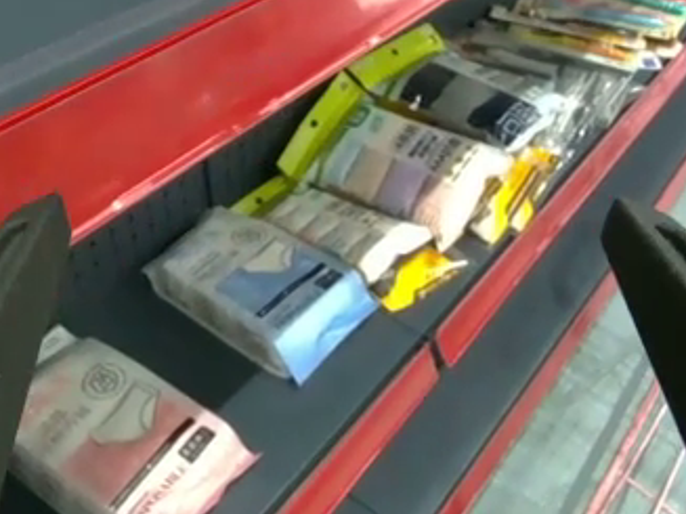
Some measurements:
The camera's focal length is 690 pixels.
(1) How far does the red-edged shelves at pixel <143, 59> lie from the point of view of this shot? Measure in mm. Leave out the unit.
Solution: 204
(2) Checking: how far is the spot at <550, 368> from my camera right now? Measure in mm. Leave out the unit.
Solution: 1166
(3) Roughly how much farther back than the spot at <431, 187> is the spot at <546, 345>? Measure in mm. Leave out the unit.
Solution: 439
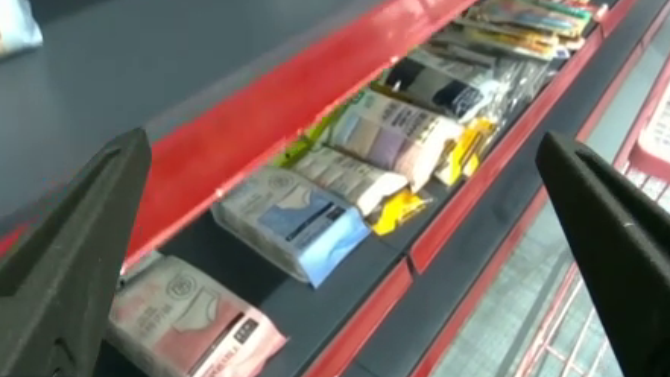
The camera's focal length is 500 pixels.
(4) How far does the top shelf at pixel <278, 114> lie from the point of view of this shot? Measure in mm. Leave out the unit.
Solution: 268
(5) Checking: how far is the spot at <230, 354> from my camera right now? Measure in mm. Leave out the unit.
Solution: 549
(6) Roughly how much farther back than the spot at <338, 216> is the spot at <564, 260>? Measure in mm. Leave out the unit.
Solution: 646
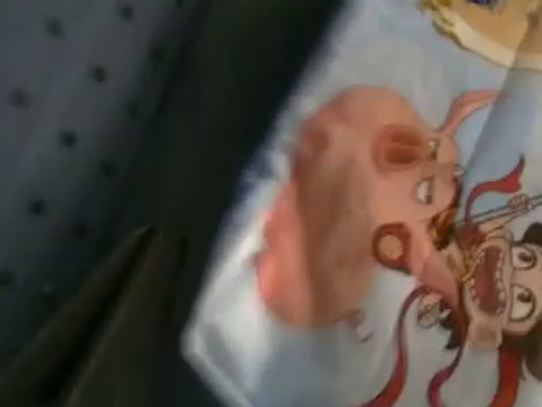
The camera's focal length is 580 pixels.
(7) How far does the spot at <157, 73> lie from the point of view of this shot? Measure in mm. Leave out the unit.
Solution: 231
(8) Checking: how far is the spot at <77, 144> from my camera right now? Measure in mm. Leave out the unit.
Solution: 205
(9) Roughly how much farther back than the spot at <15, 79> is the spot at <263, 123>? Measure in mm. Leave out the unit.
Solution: 54
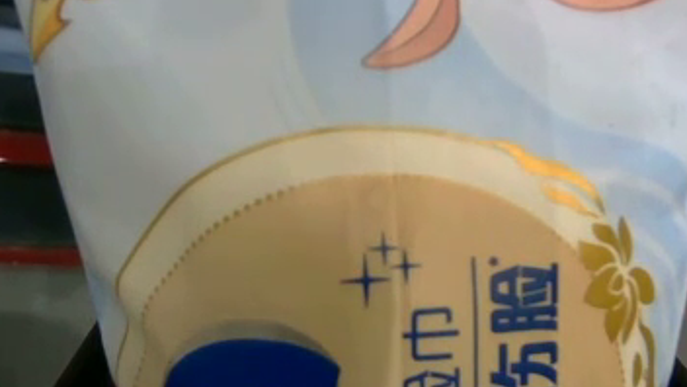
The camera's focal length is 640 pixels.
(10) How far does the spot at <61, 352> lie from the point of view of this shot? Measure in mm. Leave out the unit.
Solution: 1016
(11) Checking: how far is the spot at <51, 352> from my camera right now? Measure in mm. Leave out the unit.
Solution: 1011
